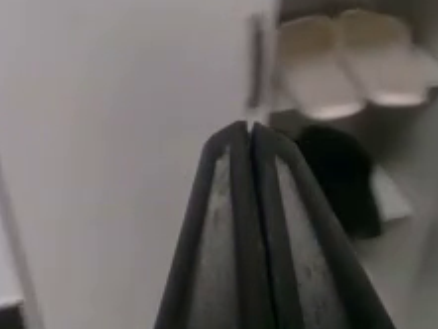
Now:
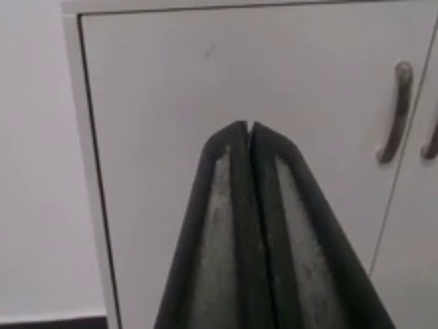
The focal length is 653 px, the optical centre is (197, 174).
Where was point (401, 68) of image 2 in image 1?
[253, 20]
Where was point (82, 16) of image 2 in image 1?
out of view
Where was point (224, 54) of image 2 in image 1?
[91, 15]
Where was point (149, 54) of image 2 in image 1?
[20, 19]
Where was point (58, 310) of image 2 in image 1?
out of view
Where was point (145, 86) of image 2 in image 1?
[21, 50]
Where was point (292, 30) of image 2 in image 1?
out of view
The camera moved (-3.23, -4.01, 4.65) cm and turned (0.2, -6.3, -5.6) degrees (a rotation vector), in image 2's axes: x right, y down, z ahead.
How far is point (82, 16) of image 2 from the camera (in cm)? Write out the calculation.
In image 1: out of view, so can't triangulate
Depth: about 41.4 cm
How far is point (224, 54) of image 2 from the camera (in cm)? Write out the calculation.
In image 1: (91, 15)
Lens distortion: small
With the camera's turn undone = (91, 15) rotated by (-0.2, 6.3, 5.6) degrees = (179, 13)
Disparity in x = 179 - 224 = -45 px
Pixels from centre = 179 - 197 = -18 px
Depth = (focal length * move right - pixels from centre * move ahead) / disparity = (653 * (-3.23) - (-18) * 4.65) / (-45) = (-2109.19 - (-83.7)) / (-45) = -2025.49 / (-45) = 45.0 cm
